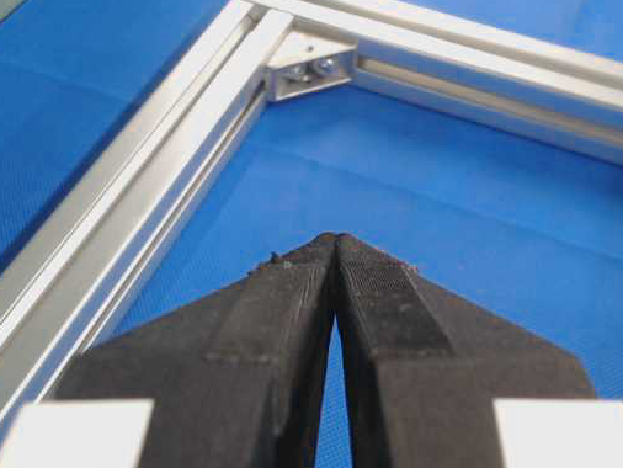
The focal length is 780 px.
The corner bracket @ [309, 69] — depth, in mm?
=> Roughly 338 millimeters.
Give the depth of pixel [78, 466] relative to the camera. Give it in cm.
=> Roughly 6.6 centimeters.
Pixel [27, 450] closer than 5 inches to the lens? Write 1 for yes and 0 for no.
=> 1
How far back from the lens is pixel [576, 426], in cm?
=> Roughly 6.8 centimeters.
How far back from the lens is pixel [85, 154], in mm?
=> Roughly 316 millimeters.
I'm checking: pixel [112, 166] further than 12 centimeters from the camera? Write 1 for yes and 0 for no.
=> 1
